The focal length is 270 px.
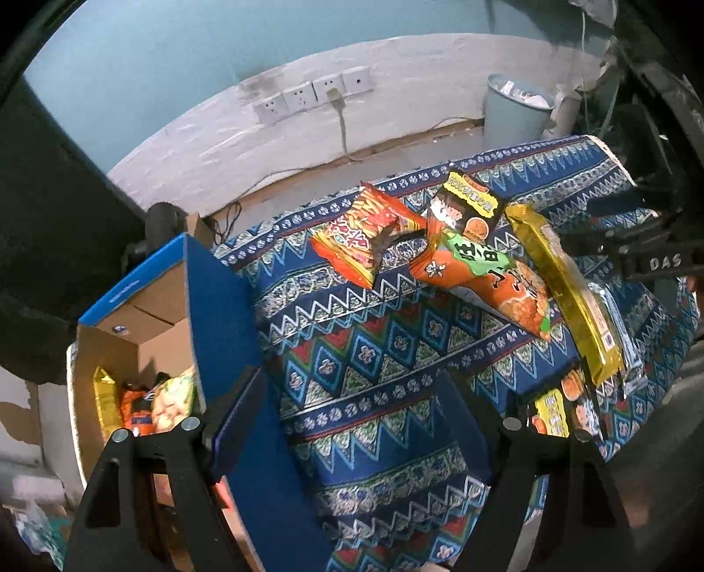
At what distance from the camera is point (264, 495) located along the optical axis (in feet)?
0.462

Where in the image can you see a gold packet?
(106, 401)

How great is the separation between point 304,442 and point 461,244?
8.80 inches

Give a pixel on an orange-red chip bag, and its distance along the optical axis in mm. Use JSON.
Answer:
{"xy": [364, 237], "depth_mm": 237}

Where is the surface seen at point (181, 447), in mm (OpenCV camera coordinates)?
(-48, 43, 56)

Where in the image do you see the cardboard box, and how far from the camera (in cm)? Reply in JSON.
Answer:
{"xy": [132, 317], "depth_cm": 25.3}

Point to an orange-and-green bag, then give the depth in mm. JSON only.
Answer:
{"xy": [483, 272], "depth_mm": 201}

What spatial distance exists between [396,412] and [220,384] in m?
0.144

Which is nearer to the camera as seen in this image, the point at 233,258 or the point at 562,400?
the point at 562,400

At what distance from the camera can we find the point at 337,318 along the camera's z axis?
0.251 meters

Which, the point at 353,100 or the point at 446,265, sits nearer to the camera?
the point at 446,265

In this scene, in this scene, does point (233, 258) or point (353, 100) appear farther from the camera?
point (353, 100)

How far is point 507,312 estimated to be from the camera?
208mm

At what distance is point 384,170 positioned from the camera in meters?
0.814

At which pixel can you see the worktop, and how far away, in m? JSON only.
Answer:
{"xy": [374, 352], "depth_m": 0.238}

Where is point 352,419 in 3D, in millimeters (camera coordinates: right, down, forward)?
(2, 104, 211)

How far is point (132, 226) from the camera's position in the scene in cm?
62.7

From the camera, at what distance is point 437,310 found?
253 mm

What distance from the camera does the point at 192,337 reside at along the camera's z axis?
0.510 ft

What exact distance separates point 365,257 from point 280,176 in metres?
0.731

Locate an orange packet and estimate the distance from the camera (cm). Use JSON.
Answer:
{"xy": [136, 408], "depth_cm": 19.1}

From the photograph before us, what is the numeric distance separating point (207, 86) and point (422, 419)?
0.814 m

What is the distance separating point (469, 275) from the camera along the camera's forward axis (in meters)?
0.204
